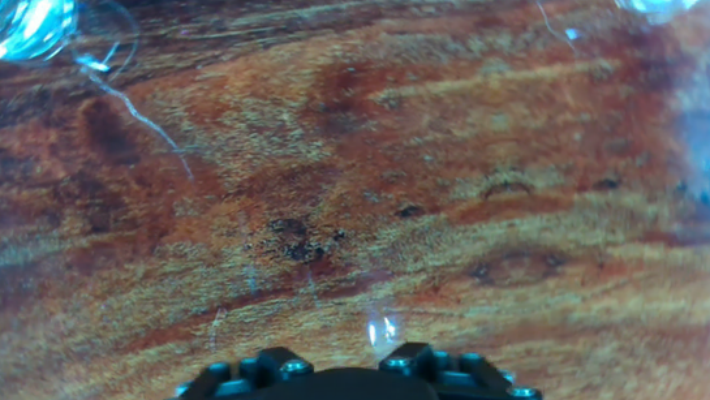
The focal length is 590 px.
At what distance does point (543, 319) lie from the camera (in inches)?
17.77

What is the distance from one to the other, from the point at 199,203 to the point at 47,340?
15.4 cm

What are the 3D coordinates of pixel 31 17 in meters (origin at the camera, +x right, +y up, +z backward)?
(-0.213, 0.120, -0.388)

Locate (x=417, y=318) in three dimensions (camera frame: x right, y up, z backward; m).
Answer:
(0.048, -0.091, -0.449)

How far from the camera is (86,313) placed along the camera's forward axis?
17.40 inches

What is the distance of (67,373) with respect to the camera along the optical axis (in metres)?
0.444

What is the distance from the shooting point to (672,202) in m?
0.449

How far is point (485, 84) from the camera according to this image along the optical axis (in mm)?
442

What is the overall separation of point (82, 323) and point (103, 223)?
7.7 cm

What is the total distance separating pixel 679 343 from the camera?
0.455 m

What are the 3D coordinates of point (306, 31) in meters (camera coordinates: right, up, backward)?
(-0.036, 0.125, -0.438)

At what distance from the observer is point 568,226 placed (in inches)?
17.65

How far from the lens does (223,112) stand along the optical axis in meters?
0.439

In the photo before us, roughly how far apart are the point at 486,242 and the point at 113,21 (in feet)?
1.057

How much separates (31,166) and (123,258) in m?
0.095

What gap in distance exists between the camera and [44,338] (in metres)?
0.442

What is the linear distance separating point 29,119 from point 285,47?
7.74 inches

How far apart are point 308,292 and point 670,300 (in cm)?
27.7
